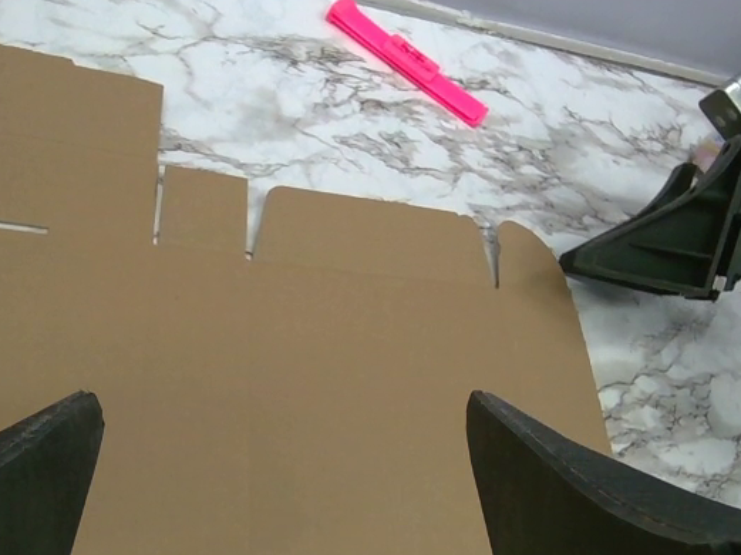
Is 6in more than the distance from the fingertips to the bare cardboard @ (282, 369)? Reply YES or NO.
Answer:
NO
